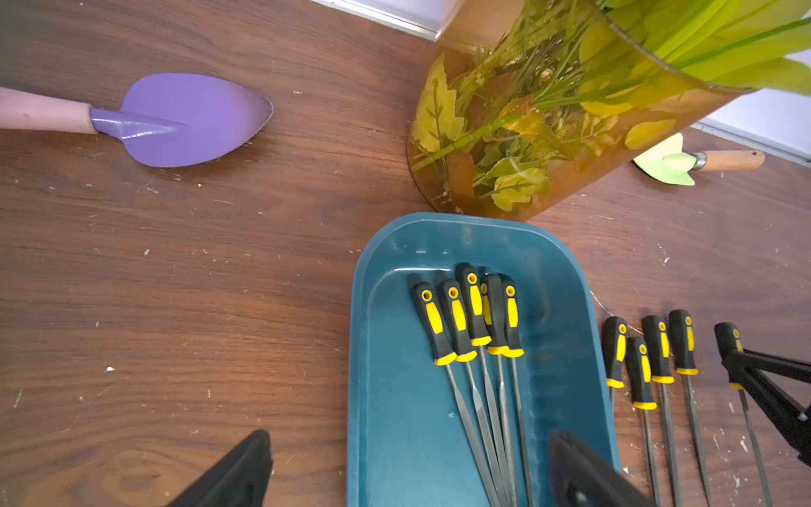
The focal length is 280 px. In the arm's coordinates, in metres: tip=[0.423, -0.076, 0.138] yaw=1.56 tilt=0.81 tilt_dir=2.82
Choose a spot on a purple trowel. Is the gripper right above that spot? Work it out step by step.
Purple trowel: at (184, 118)
Spot straight below the gripper: (356, 398)
Error right in the picture ≈ -0.136 m
Error up in the picture ≈ 0.187 m
Picture right, in the arm's axes = (cos(yaw), sin(yaw)) = (cos(1.56), sin(1.56)) = (0.011, 1.000)
Picture up, in the arm's axes = (-sin(yaw), cos(yaw)) = (-1.000, 0.011)
Move = error right × picture right + error up × picture up = -0.136 × (0.011, 1.000) + 0.187 × (-1.000, 0.011) = (-0.188, -0.134) m
Goal = tip + move = (0.423, -0.076) + (-0.188, -0.134) = (0.235, -0.210) m
Distance to move = √((-0.188)² + (-0.134)²) = 0.231 m
Lined up (within 0.02 m)? 0.231 ≥ 0.02, so no
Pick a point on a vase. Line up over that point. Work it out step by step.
Vase: at (539, 111)
Spot straight below the gripper: (356, 398)
Error right in the picture ≈ 0.078 m
Error up in the picture ≈ 0.148 m
Picture right, in the arm's axes = (cos(yaw), sin(yaw)) = (cos(1.56), sin(1.56)) = (0.011, 1.000)
Picture up, in the arm's axes = (-sin(yaw), cos(yaw)) = (-1.000, 0.011)
Move = error right × picture right + error up × picture up = 0.078 × (0.011, 1.000) + 0.148 × (-1.000, 0.011) = (-0.147, 0.080) m
Goal = tip + move = (0.423, -0.076) + (-0.147, 0.080) = (0.276, 0.004) m
Distance to move = √((-0.147)² + 0.080²) = 0.167 m
Lined up before the move (within 0.02 m)? 0.167 ≥ 0.02, so no
